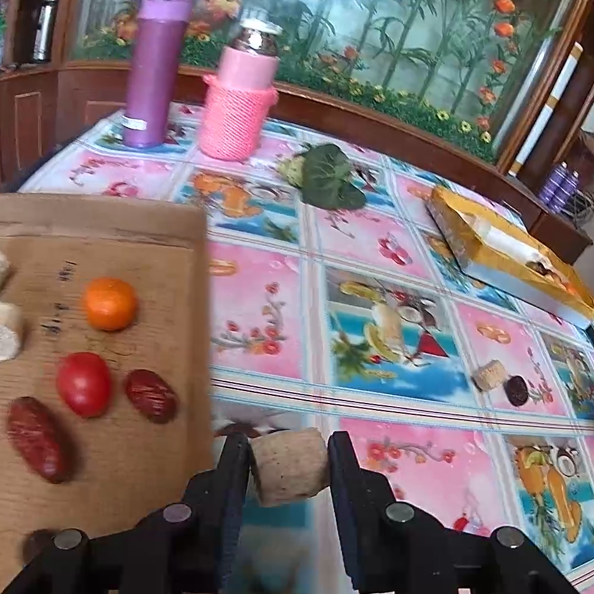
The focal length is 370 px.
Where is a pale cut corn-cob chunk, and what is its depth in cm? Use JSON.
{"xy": [290, 466], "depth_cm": 10.9}
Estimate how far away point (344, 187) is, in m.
0.409
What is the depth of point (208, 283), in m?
0.208
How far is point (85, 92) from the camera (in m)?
0.936
